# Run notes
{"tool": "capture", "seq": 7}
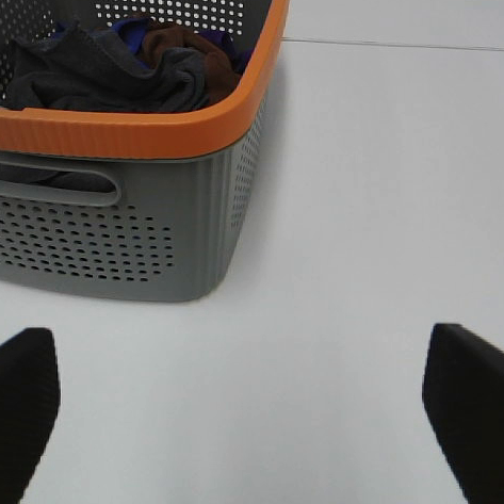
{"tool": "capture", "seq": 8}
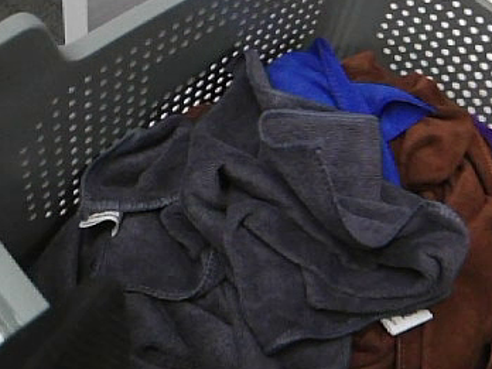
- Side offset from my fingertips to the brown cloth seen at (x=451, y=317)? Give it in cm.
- Right by 7 centimeters
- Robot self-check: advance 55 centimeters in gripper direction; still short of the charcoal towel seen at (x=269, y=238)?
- No
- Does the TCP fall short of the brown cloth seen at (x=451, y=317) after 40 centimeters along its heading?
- No
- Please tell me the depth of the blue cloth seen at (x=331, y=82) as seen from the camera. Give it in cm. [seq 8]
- 47 centimeters
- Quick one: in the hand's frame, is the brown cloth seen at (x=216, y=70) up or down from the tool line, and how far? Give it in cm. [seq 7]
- Up by 3 centimeters
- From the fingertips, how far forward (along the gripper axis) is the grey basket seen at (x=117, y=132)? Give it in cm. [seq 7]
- 17 centimeters
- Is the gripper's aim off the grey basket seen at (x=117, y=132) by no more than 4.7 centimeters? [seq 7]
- No
